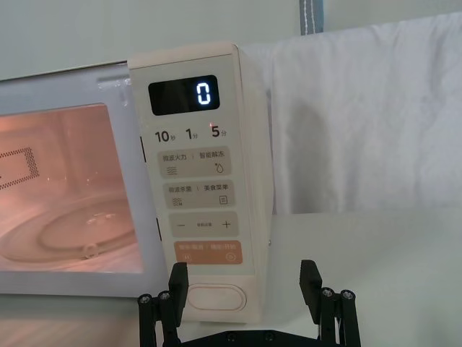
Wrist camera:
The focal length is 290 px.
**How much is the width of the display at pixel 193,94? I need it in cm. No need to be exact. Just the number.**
2

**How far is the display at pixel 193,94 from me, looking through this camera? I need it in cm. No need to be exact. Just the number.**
21

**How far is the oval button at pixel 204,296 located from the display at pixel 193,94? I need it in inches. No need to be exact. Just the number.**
7

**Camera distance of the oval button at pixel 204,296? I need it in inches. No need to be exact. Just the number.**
10

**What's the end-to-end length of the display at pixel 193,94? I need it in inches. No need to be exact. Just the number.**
2

